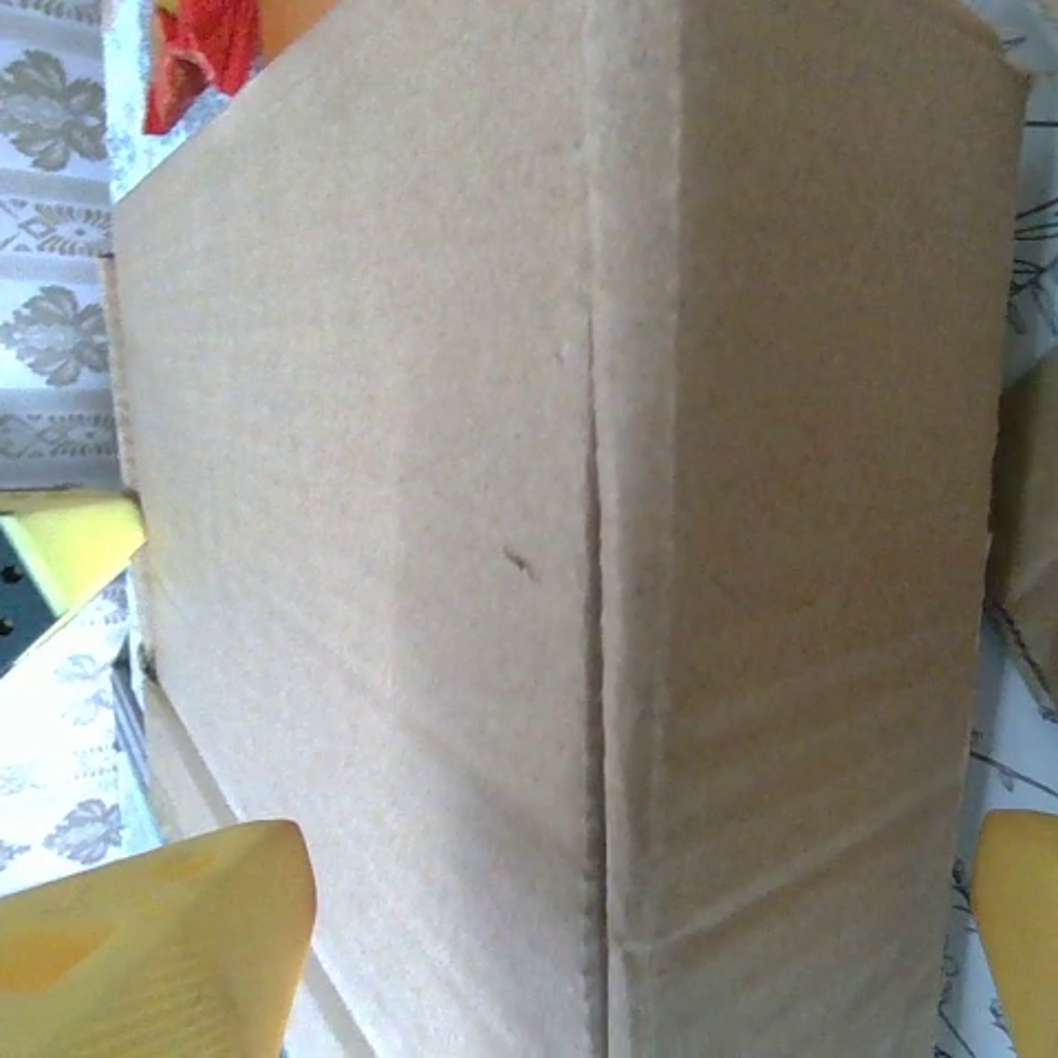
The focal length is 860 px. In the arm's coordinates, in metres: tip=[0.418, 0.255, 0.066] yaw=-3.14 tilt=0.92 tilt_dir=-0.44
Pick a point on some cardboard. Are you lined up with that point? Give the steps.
Cardboard: pixel (560, 380)
Spot straight below the gripper: (643, 856)
Gap right in the picture ≈ 0.010 m, after correcting for the viewing angle (in raw pixels, the point is left of the landing spot)
Gap up in the picture ≈ 0.050 m
Picture right, in the arm's axes = (cos(yaw), sin(yaw)) = (cos(-3.14), sin(-3.14)) = (-1.000, -0.002)
Picture up, in the arm's axes = (-sin(yaw), cos(yaw)) = (0.002, -1.000)
Move = gap right × picture right + gap up × picture up = 0.010 × (-1.000, -0.002) + 0.050 × (0.002, -1.000) = (-0.010, -0.050) m
Target = tip + move = (0.418, 0.255) + (-0.010, -0.050) = (0.408, 0.205) m
Length of the move = √((-0.010)² + (-0.050)²) = 0.051 m
Lined up (within 0.02 m)? 0.051 ≥ 0.02, so no
